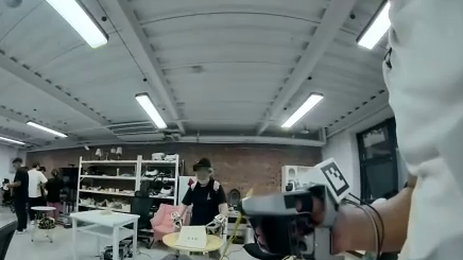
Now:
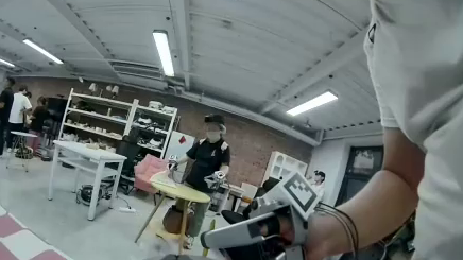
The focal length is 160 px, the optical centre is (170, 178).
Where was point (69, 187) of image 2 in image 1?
[92, 251]
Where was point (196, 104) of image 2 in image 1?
[196, 144]
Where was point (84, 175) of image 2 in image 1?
[104, 240]
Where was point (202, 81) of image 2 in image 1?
[194, 123]
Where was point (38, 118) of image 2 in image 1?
[54, 189]
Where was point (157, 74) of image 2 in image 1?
[152, 129]
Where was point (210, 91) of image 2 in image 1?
[205, 129]
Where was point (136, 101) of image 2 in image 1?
[140, 157]
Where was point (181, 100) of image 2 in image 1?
[180, 144]
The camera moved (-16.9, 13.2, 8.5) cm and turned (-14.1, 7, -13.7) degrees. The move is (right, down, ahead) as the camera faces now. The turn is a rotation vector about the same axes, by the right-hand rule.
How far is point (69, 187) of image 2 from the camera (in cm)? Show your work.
Same point in image 1: (92, 251)
Lens distortion: too large to triangulate
Depth ≈ 247.0 cm
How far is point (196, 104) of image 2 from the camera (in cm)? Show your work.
Same point in image 1: (196, 144)
Lens distortion: too large to triangulate
Depth ≈ 385.4 cm
